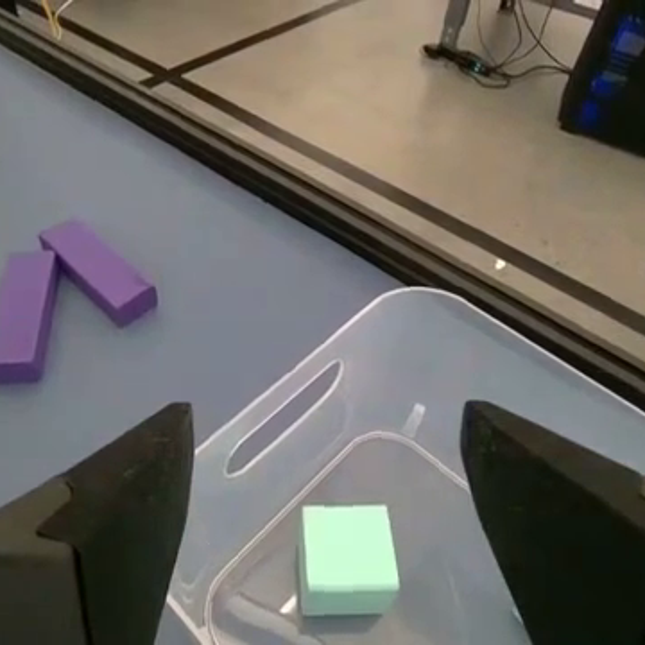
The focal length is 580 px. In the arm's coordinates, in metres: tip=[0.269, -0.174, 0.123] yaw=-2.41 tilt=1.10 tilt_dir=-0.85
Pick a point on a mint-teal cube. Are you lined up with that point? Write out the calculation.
Mint-teal cube: at (343, 554)
Going straight down, the gripper lands at: (289, 623)
Error right in the picture ≈ 0.016 m
Error up in the picture ≈ 0.012 m
Picture right, in the arm's axes = (cos(yaw), sin(yaw)) = (cos(-2.41), sin(-2.41)) = (-0.744, -0.668)
Picture up, in the arm's axes = (-sin(yaw), cos(yaw)) = (0.668, -0.744)
Move = error right × picture right + error up × picture up = 0.016 × (-0.744, -0.668) + 0.012 × (0.668, -0.744) = (-0.004, -0.020) m
New position = tip + move = (0.269, -0.174) + (-0.004, -0.020) = (0.265, -0.194) m
Length of the move = √((-0.004)² + (-0.020)²) = 0.02040 m
Lined up (within 0.02 m)? 0.02040 ≥ 0.02, so no
